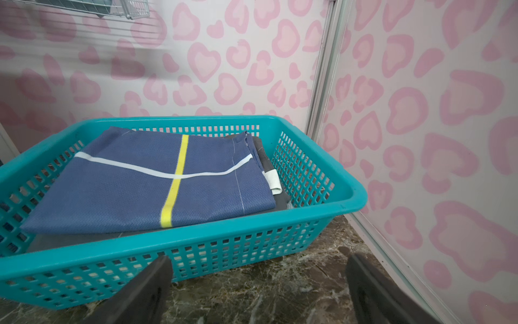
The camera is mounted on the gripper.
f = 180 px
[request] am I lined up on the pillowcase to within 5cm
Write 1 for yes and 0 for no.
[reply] 0
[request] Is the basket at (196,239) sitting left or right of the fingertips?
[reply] The basket is positioned to the gripper's left.
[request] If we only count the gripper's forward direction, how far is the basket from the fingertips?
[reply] The remaining forward travel before the fingers are even with the basket is 3.2cm.
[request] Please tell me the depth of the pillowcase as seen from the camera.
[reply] In this image, the depth of the pillowcase is roughly 19.8cm.
